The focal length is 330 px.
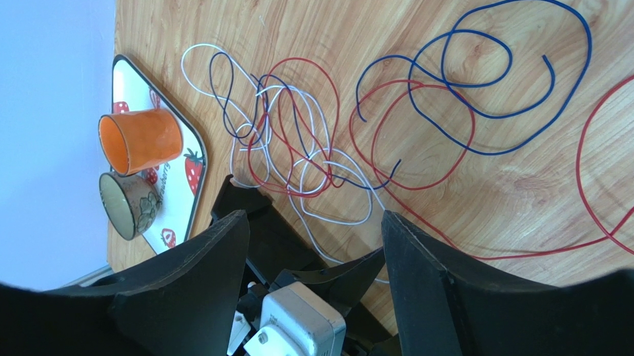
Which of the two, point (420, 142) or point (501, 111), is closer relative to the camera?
point (501, 111)

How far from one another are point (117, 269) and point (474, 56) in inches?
41.72

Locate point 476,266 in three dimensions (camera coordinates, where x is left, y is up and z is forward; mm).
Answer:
(-39, -22, 82)

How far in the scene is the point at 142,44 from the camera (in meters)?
0.502

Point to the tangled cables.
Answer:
[315,159]

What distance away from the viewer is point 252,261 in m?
0.349

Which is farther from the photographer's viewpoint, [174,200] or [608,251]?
[174,200]

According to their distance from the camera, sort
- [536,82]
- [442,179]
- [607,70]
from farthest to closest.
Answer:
[442,179], [536,82], [607,70]

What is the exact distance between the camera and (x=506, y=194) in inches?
9.94

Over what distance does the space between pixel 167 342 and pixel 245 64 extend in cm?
35.6

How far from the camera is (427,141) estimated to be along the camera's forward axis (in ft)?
0.911

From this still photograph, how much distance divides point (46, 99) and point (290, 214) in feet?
1.543

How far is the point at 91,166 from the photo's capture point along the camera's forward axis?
70.1 cm

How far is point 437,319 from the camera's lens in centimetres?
7.8

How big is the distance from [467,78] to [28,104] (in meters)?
0.645

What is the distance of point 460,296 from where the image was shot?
2.55 inches

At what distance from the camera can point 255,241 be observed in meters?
0.372

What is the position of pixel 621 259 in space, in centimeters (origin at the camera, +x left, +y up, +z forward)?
(-20.4, -5.5, 22.1)
